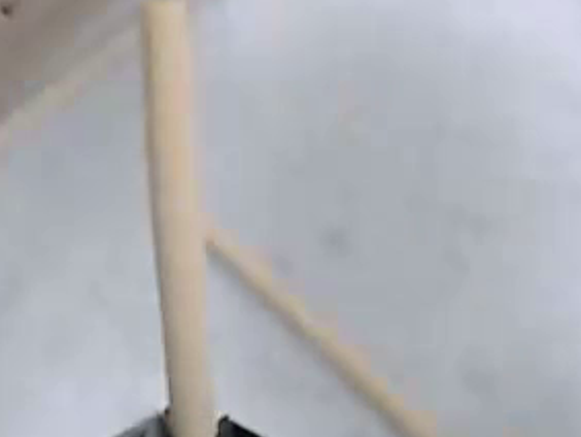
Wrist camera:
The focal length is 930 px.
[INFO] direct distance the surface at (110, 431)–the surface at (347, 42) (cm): 11.0
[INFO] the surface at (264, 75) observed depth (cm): 21.7
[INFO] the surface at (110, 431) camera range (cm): 22.8
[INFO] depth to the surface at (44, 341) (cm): 22.5
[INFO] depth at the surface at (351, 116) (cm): 21.8
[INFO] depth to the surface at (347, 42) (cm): 21.6
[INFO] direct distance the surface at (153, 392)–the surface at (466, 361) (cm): 7.7
